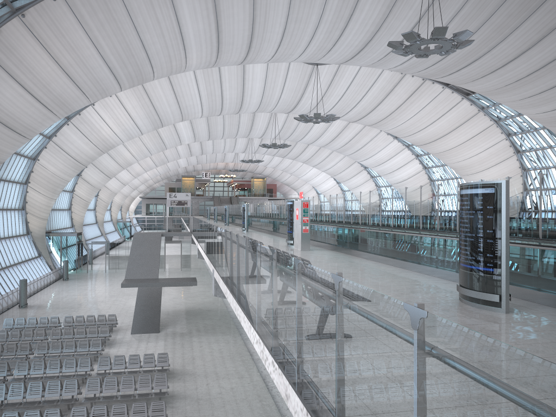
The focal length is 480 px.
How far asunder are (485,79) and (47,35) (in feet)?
92.1

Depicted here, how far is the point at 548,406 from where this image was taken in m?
1.23

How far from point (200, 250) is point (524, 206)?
41.4 ft

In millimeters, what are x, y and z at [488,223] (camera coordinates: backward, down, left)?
(-6970, 216, -3054)

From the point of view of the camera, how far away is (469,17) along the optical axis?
28.0 m

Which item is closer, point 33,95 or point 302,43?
point 33,95

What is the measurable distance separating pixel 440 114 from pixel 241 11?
2858 cm

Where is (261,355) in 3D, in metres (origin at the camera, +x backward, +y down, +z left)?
(-5.46, 1.67, 0.19)

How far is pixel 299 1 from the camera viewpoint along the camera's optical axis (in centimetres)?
2592

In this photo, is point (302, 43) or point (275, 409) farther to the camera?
point (302, 43)

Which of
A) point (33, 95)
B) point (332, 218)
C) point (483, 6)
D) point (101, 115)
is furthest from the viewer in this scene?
point (101, 115)

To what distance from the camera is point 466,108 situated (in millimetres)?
46741

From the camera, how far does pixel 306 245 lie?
17371 millimetres

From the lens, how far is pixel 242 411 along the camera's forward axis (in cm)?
1540

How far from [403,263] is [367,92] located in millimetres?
36523

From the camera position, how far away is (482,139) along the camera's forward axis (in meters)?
49.3

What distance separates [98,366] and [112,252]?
3317 centimetres

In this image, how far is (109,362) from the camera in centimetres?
1814

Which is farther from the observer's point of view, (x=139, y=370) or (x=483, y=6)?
(x=483, y=6)

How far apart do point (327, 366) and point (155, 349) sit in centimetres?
2074

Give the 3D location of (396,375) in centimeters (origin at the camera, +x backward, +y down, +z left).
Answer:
(-208, 72, -51)

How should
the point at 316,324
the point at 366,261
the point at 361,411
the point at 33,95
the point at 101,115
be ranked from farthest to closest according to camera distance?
the point at 101,115, the point at 33,95, the point at 366,261, the point at 316,324, the point at 361,411

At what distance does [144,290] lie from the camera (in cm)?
2920
